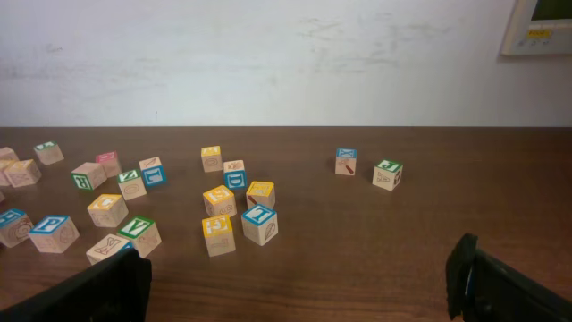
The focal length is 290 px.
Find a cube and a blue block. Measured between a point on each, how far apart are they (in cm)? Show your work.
Cube: at (259, 217), depth ≈ 32.5 cm
Blue block: at (235, 178), depth ≈ 42.2 cm
Gap across the image ≈ 5.7 cm
Depth gap = 42.2 - 32.5 = 9.7 cm
Straight-line distance = sqrt(gap across the image^2 + depth gap^2) = sqrt(5.7^2 + 9.7^2) = 11.3 cm
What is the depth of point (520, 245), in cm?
31.5
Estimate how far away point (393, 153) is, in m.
0.507
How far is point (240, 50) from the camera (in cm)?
56.2
